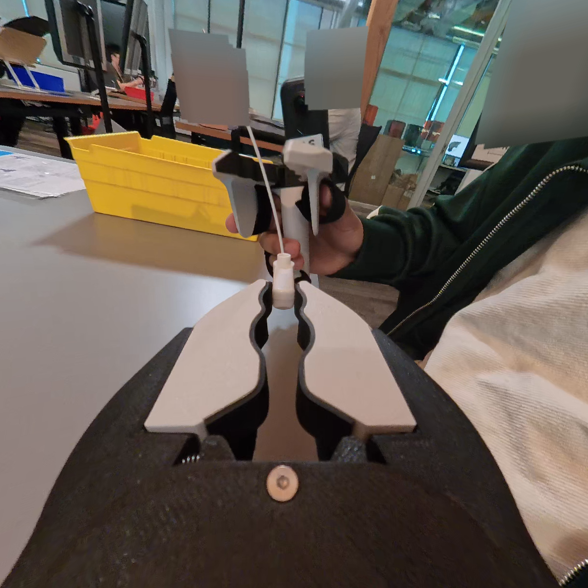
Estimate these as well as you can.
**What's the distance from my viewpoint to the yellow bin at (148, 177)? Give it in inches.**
15.3 in

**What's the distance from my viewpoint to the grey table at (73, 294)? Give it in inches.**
10.3 in

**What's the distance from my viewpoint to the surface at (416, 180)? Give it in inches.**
164.8 in

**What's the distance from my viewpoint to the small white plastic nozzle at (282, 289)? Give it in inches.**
5.1 in

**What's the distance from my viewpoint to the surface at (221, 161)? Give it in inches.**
6.7 in

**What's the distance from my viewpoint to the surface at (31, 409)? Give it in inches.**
6.5 in

